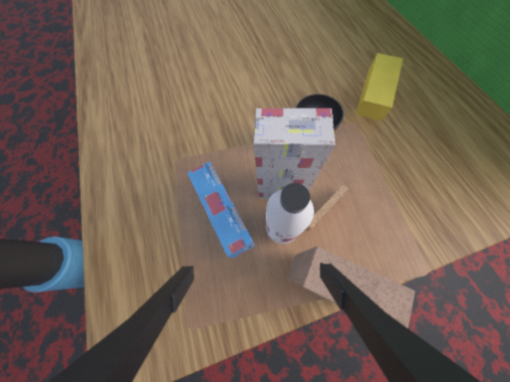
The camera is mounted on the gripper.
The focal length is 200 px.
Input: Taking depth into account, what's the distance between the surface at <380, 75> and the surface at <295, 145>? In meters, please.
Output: 0.375 m.
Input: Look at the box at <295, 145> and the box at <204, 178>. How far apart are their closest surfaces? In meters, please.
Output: 0.049 m.
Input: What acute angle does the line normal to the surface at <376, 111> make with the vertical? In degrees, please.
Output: 90 degrees.
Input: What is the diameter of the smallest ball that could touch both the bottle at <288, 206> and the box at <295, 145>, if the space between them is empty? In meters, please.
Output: 0.023 m.
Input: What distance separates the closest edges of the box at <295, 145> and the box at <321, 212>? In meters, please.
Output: 0.032 m.
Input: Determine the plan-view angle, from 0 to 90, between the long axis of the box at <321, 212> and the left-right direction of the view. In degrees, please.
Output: 44 degrees.
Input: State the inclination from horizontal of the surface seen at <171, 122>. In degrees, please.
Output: 0 degrees.
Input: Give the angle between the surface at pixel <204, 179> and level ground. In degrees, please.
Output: 0 degrees.
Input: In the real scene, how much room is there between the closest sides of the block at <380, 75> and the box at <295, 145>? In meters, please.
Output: 0.201 m.
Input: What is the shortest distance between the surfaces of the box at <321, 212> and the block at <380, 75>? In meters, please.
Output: 0.194 m.
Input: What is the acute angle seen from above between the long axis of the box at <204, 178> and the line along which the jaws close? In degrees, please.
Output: 62 degrees.
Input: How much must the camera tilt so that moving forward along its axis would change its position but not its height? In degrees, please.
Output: 69 degrees.
